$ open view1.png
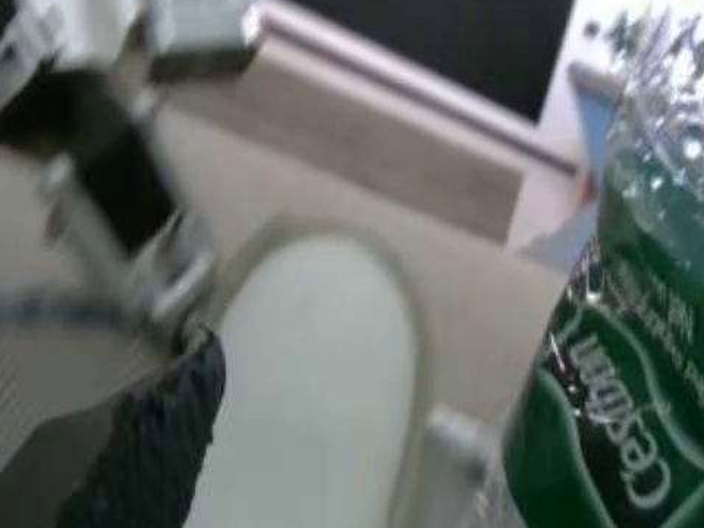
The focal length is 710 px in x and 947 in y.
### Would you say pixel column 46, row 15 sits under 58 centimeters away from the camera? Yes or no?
Yes

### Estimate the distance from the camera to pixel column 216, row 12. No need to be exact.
27 centimeters

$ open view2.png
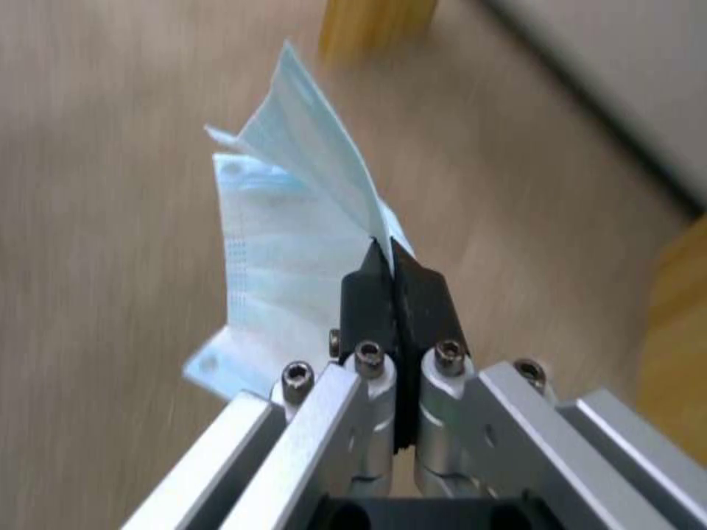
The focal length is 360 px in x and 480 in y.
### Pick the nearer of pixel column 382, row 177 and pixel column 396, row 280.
Pixel column 396, row 280

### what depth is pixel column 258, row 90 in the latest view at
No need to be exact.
53 centimeters

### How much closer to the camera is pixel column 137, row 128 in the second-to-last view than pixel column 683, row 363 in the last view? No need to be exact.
23 centimeters

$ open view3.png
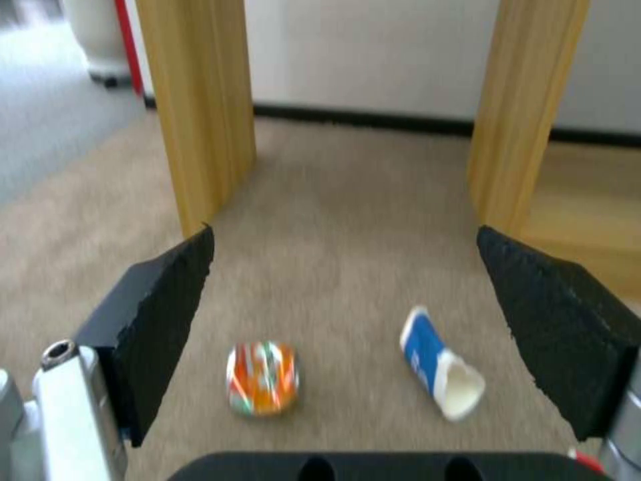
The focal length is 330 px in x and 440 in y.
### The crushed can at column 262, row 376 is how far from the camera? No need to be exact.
44 centimeters

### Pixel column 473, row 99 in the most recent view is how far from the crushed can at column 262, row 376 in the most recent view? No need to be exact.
98 centimeters

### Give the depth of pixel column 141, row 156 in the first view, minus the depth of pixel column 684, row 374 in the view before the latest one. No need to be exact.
-22 centimeters

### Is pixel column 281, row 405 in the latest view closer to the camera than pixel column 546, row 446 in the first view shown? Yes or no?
No

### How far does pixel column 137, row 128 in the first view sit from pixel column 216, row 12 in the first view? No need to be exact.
5 centimeters

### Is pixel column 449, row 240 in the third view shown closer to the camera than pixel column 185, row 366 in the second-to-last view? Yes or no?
No

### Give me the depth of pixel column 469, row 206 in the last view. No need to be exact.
79 centimeters

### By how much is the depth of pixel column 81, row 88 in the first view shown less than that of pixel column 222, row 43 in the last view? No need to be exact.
52 centimeters

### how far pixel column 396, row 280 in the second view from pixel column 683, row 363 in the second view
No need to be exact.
56 centimeters

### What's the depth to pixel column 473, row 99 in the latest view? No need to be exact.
106 centimeters

